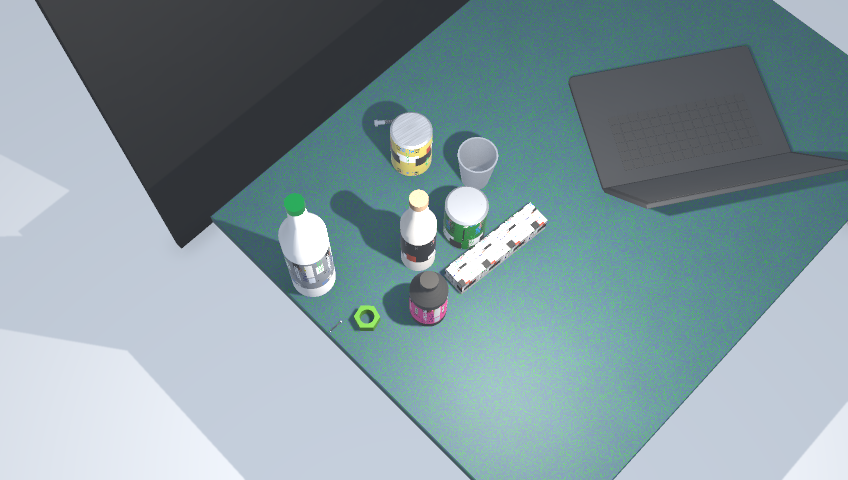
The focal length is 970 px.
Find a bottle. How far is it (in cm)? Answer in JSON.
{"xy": [418, 233], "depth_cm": 154.4}
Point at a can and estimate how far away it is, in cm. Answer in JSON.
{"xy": [411, 143], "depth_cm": 165.6}
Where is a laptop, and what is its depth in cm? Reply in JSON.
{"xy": [687, 130], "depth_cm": 178.4}
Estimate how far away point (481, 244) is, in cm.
166.2
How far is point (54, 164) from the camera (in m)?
2.442
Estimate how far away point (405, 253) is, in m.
1.632
